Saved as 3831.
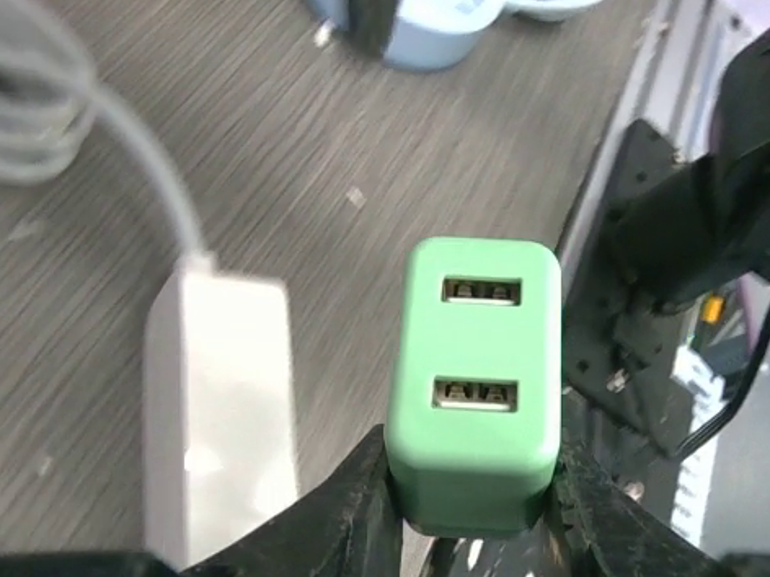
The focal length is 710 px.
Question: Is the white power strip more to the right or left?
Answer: left

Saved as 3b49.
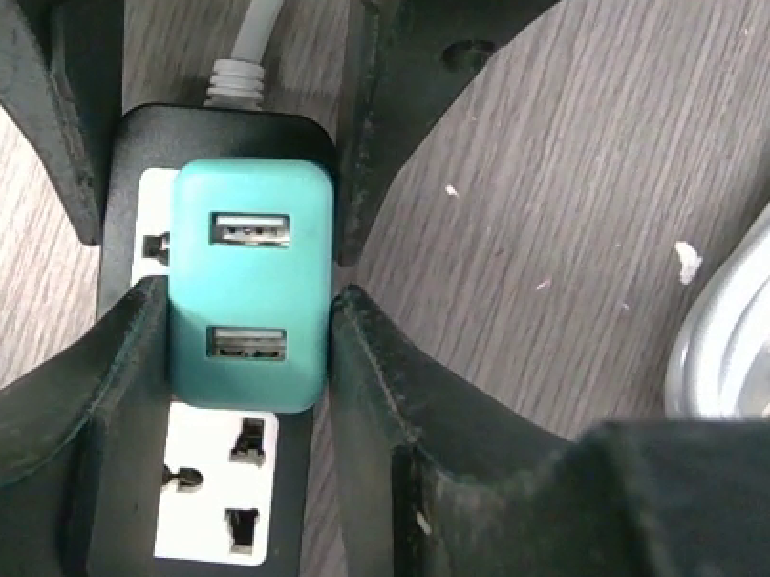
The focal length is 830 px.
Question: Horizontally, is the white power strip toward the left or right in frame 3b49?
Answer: left

